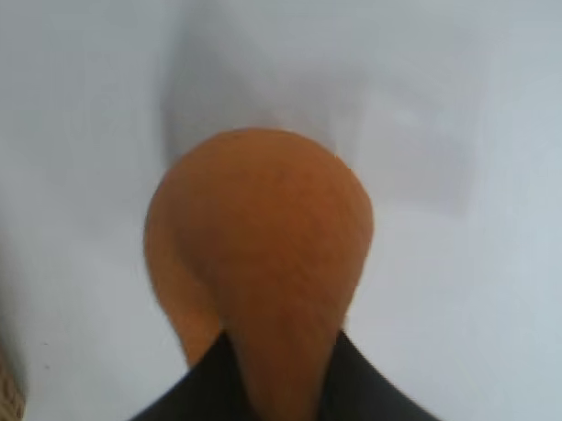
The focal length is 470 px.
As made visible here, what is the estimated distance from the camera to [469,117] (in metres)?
0.134

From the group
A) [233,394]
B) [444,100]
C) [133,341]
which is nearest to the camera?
[233,394]

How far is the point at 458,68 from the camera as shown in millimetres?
129

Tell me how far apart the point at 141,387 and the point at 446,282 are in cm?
13.7

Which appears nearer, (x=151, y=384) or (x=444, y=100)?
(x=444, y=100)

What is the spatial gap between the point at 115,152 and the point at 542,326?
15.5cm

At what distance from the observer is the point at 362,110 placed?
13.9 cm

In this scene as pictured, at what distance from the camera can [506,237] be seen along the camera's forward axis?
0.149 meters

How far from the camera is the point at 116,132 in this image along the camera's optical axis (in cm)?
15.6

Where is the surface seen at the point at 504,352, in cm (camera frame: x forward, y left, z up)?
(16.7, -7.8, -5.0)

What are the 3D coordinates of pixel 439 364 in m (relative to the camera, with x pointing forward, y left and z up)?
(0.174, -0.058, -0.056)

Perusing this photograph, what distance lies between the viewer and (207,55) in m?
0.140

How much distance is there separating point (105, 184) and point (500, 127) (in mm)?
128

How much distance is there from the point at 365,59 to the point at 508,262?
0.260 feet

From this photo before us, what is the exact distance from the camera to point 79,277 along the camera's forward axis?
0.617 ft

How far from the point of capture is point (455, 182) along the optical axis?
0.471 feet

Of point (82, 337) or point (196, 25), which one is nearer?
point (196, 25)

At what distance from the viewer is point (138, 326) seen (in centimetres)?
19.5

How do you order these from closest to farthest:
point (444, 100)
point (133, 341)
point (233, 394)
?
point (233, 394) < point (444, 100) < point (133, 341)

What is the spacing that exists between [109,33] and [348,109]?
75 millimetres

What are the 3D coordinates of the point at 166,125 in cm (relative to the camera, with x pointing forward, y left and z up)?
(15.1, 3.7, 2.8)

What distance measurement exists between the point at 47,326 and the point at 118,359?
3.3 cm
